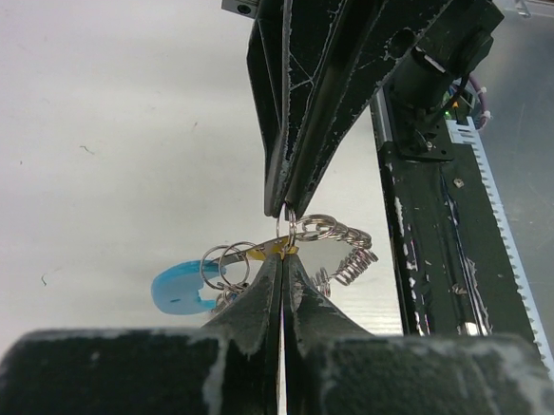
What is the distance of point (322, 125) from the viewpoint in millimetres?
132

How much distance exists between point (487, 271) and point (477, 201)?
8.2cm

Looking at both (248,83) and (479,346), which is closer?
(479,346)

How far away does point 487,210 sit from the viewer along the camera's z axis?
0.397m

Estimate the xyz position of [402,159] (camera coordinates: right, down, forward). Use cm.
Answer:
(14.3, -5.5, 41.8)

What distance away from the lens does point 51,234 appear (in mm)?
323

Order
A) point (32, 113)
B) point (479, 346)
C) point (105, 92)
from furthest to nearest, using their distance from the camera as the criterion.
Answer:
point (105, 92) → point (32, 113) → point (479, 346)

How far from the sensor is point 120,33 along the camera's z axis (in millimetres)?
462

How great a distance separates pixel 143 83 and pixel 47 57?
0.113 metres

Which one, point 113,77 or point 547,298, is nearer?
point 547,298

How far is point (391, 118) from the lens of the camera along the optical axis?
44.1 cm

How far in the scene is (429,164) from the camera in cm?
42.0

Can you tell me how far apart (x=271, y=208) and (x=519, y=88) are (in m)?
0.532

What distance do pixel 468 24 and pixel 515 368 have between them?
39.7 centimetres

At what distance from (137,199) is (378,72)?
285 mm

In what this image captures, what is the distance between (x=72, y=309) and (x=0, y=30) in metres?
0.355

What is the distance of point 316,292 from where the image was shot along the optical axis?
100mm

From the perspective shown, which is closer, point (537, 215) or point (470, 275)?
point (470, 275)

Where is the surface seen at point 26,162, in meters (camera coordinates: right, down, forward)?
(-0.237, -0.042, 0.355)

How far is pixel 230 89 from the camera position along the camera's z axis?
440 millimetres

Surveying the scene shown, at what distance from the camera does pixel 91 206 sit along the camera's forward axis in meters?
0.341

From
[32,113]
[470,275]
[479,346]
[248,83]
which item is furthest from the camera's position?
[248,83]

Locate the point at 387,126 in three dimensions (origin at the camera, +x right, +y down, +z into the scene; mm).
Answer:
(133, -97, 443)
